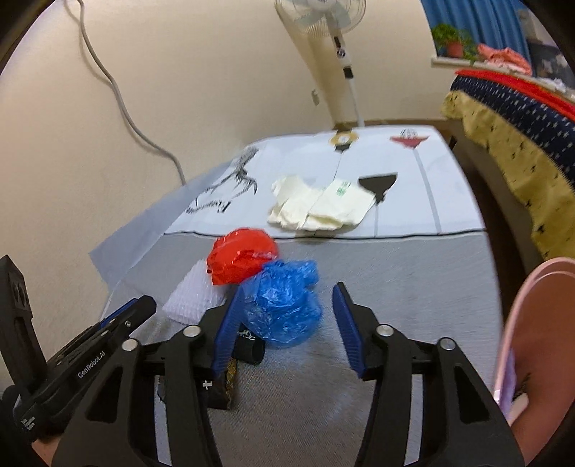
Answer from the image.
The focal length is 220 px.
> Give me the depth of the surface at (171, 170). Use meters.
About 0.373 meters
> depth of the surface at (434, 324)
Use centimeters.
About 12.4 centimeters
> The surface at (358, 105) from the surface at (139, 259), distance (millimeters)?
About 1236 millimeters
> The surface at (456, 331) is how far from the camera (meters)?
About 0.111 meters
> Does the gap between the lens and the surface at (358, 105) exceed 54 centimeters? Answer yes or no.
Yes
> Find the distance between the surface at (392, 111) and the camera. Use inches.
About 44.2 inches
